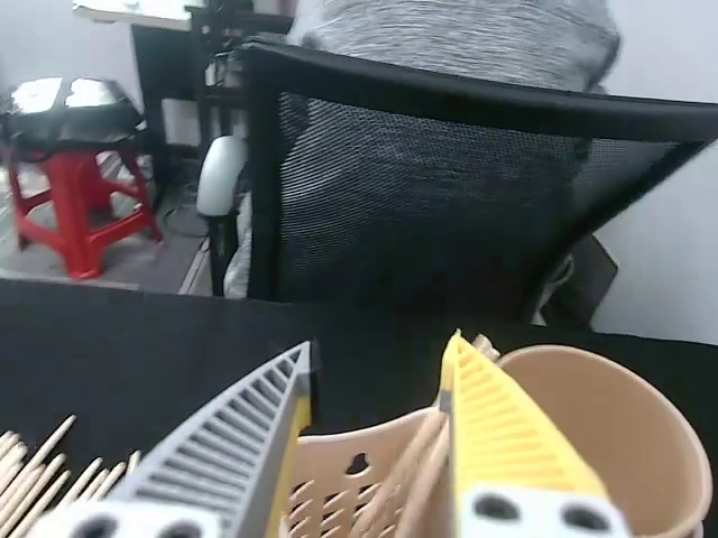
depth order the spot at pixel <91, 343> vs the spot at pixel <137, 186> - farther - the spot at pixel <137, 186>
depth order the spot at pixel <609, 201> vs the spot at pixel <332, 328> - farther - the spot at pixel <609, 201>
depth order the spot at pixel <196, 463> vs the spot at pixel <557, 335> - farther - the spot at pixel <557, 335>
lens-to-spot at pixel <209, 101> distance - 119 cm
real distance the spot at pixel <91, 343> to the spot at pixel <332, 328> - 20 cm
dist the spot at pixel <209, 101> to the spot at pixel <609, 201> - 92 cm
